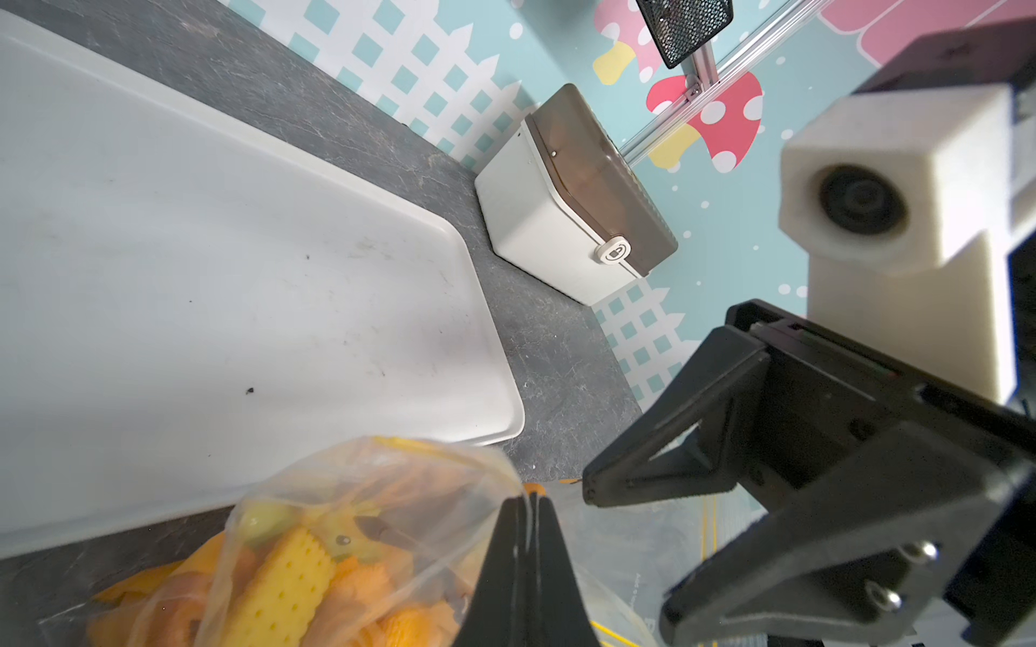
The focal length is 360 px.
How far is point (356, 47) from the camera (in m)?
0.479
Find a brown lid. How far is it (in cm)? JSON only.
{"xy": [599, 187], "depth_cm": 49.8}
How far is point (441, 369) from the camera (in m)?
0.339
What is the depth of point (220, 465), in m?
0.181
